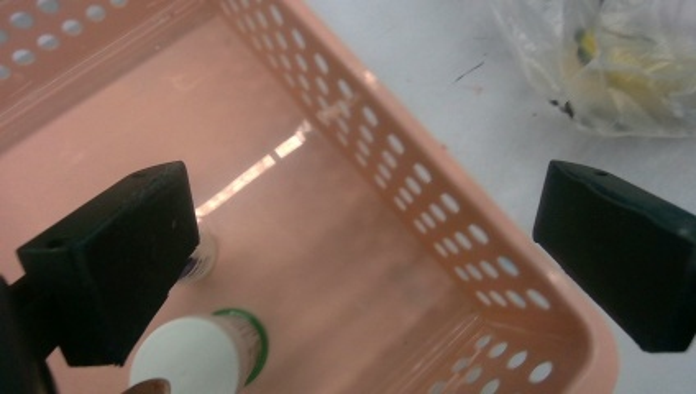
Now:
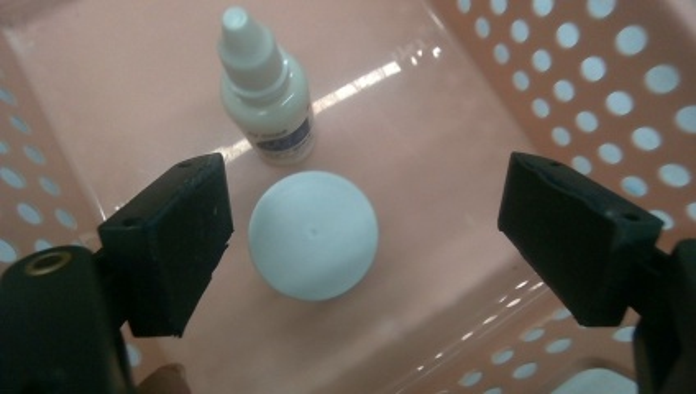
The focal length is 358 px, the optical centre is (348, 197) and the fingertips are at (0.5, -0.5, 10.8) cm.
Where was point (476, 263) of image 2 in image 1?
[372, 342]
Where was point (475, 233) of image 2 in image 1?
[367, 316]
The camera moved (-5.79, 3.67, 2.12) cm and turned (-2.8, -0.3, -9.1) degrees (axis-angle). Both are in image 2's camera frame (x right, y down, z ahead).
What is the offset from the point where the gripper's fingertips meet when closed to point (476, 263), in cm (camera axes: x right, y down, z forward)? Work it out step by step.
In image 1: (372, 342)
Lens distortion: small
Corrected for the turn = (372, 342) rotated by (2.8, 0.3, 9.1) degrees = (352, 324)
Shift in x = 352 - 476 = -124 px
Pixels from centre = 352 - 348 = 4 px
Depth = (focal length * move right - pixels from centre * move ahead) / shift = (358 * (-5.79) - 4 * 2.12) / (-124) = (-2072.82 - 8.48) / (-124) = -2081.3 / (-124) = 16.8 cm
Right of the camera = (x - centre x) * depth / focal length = (476 - 348) * 16.8 / 358 = 6.0 cm
Down from the camera = (y - centre y) * depth / focal length = (263 - 197) * 16.8 / 358 = 3.1 cm
From the fingertips = (right, down, depth) - fingertips = (6.0, 3.1, 16.8) - (0.5, -0.5, 10.8) = (5.5, 3.6, 6.0) cm
Between the fingers? no
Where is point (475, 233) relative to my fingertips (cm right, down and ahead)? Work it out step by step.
In image 1: (367, 316)
Lens distortion: small
Corrected for the turn = (367, 316) rotated by (2.8, 0.3, 9.1) degrees = (351, 299)
Shift in x = 351 - 475 = -124 px
Pixels from centre = 351 - 348 = 3 px
Depth = (focal length * move right - pixels from centre * move ahead) / shift = (358 * (-5.79) - 3 * 2.12) / (-124) = (-2072.82 - 6.36) / (-124) = -2079.18 / (-124) = 16.8 cm
Right of the camera = (x - centre x) * depth / focal length = (475 - 348) * 16.8 / 358 = 6.0 cm
Down from the camera = (y - centre y) * depth / focal length = (233 - 197) * 16.8 / 358 = 1.7 cm
From the fingertips = (right, down, depth) - fingertips = (6.0, 1.7, 16.8) - (0.5, -0.5, 10.8) = (5.5, 2.2, 6.0) cm
Between the fingers? no
